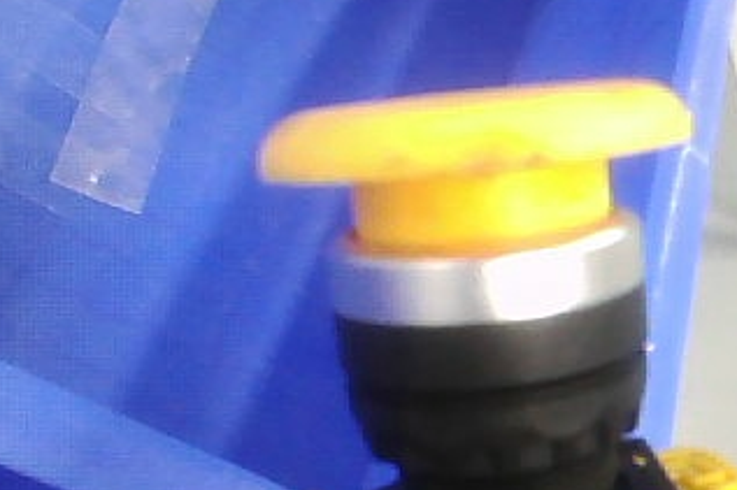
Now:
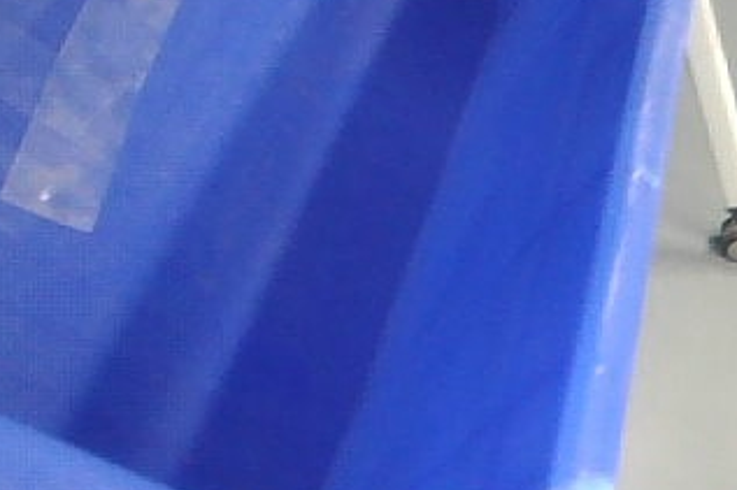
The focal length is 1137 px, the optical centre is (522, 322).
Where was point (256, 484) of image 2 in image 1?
[304, 463]
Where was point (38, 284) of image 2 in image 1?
[89, 265]
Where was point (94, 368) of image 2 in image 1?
[144, 348]
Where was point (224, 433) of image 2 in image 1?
[272, 412]
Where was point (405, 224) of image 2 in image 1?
hidden
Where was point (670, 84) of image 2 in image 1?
[719, 60]
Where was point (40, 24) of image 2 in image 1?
[88, 8]
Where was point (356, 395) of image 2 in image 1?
hidden
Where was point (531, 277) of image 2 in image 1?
hidden
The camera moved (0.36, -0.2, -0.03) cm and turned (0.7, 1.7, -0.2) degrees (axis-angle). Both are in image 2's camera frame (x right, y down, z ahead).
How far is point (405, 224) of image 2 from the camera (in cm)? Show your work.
Match in image 1: hidden, so can't triangulate
Estimated depth ≈ 45.7 cm
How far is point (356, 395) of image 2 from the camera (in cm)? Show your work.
Match in image 1: hidden, so can't triangulate
Estimated depth ≈ 40.6 cm
